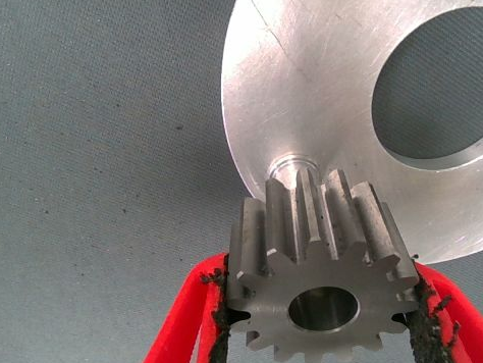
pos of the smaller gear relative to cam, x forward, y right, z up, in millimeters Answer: 81, 8, -22
